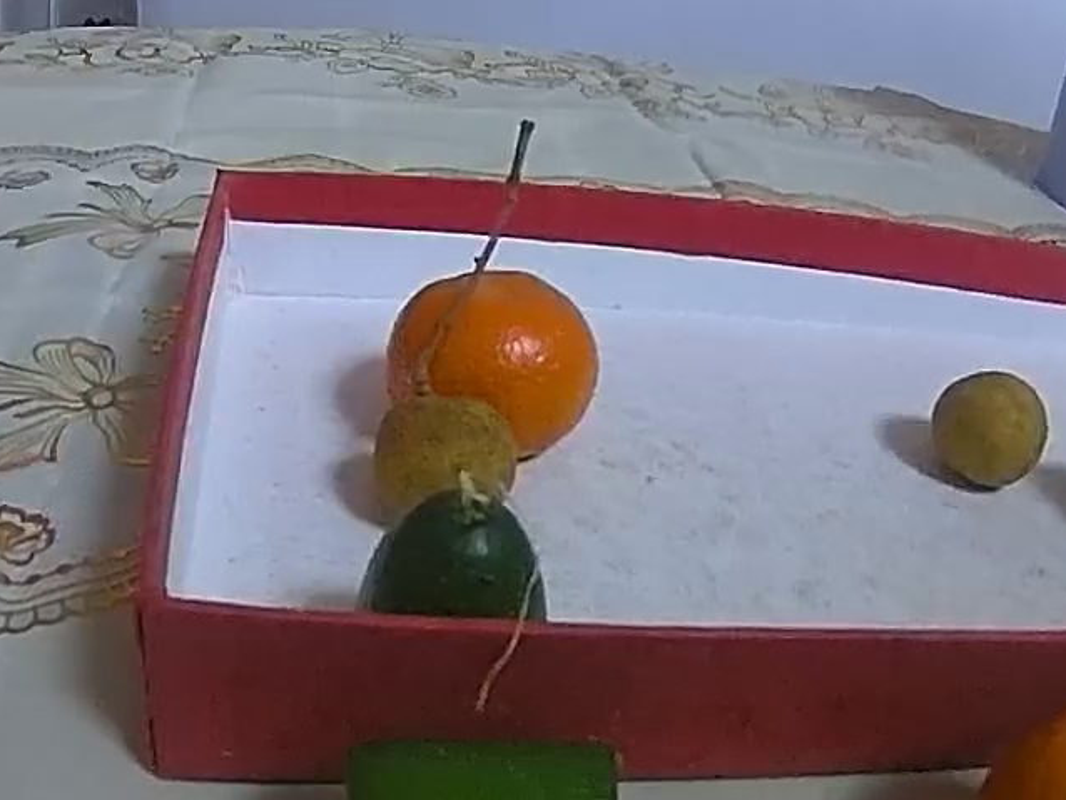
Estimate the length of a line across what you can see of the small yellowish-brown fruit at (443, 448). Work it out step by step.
True size ≈ 2.6 cm
Endpoints: (373, 465), (509, 434)
Apparent size = √((509 - 373)² + (465 - 434)²) = 139 px
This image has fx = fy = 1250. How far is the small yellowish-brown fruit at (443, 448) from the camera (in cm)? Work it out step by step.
Distance = focal length × true size / apparent size = 1250 × 2.6 / 139 = 23.4 cm
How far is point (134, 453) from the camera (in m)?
0.26
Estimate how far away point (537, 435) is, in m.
0.26
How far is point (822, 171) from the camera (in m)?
0.50
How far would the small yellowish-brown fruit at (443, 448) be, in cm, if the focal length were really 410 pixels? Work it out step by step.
Distance = focal length × true size / apparent size = 410 × 2.6 / 139 = 7.7 cm
